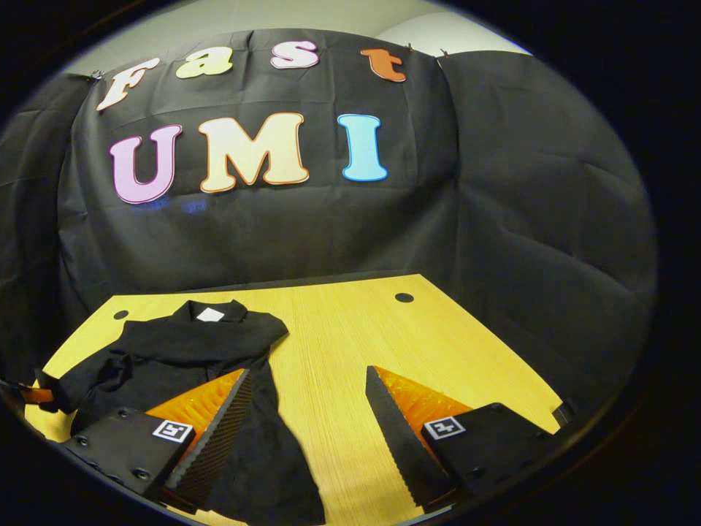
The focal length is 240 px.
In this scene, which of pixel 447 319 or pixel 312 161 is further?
pixel 312 161

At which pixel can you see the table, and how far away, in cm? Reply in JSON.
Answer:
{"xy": [353, 343], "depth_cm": 43.6}

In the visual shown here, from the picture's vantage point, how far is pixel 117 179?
47.8 centimetres

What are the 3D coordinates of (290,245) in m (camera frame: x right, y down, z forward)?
(-0.194, -0.069, 0.769)

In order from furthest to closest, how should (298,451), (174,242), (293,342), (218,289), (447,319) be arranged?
1. (218,289)
2. (174,242)
3. (447,319)
4. (293,342)
5. (298,451)

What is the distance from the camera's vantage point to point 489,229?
0.829 meters

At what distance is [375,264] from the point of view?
35.61 inches

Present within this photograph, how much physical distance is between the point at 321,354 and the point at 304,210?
0.525 metres

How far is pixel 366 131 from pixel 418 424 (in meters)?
0.890

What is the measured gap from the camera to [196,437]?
52mm

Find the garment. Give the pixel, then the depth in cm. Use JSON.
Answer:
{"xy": [185, 351], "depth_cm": 33.4}

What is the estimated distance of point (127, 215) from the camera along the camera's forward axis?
0.532m

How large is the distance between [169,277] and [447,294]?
116.3 cm

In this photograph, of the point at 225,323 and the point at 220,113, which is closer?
the point at 225,323

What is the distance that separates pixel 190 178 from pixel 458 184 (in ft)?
3.348

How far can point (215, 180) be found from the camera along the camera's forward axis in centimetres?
62.6

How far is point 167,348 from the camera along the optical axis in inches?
12.92

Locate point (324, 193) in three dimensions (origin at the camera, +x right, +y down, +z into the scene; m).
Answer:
(-0.076, -0.259, 0.752)

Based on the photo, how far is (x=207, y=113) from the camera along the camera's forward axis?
54.8cm
